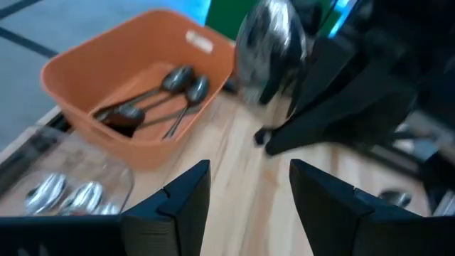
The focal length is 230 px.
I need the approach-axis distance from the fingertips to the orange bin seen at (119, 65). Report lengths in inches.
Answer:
12.7 in
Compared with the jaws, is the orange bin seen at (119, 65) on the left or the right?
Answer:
left
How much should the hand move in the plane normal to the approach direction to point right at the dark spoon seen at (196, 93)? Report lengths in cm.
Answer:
left: 7.8 cm; down: 3.3 cm
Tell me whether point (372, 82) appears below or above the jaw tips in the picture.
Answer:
above
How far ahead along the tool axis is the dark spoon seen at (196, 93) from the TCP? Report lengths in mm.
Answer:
364 mm
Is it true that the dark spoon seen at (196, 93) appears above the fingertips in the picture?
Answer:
yes
